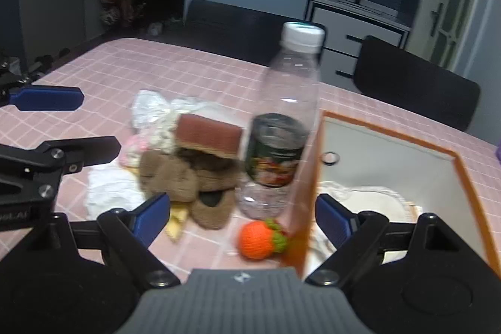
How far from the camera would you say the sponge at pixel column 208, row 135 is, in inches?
Roughly 10.8 in from the viewpoint.
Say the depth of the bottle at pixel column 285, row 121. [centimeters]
Its depth is about 24.3 cm.
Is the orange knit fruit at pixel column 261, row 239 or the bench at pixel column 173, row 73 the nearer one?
The orange knit fruit is the nearer one.
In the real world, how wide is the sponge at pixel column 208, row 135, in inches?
1.3 in, roughly.
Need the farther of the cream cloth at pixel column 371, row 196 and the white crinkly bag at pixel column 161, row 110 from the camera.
The white crinkly bag is further away.
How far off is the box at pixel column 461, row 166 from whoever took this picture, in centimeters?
Somewhere near 28.3 cm.
